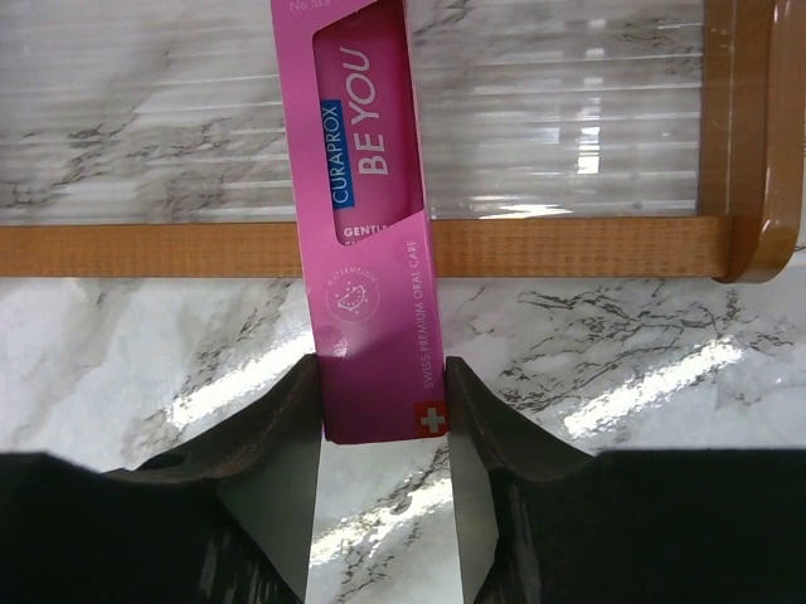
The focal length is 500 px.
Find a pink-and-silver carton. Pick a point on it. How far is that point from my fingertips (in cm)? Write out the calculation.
Where the fingertips would meet: at (386, 370), depth ~ 14.9 cm
Pink-and-silver carton: at (343, 49), depth ~ 13.6 cm
Ahead = object depth - fingertip depth = 13.6 - 14.9 = -1.3 cm
Right of the fingertips ~ -1.1 cm
Down from the fingertips ~ -9.0 cm
Distance = sqrt(ahead**2 + right**2 + down**2) = sqrt((-1.3)**2 + (-1.1)**2 + (-9.0)**2) = 9.2 cm
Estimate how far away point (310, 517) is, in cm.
12.2
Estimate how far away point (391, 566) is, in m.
0.202
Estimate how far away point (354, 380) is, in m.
0.139
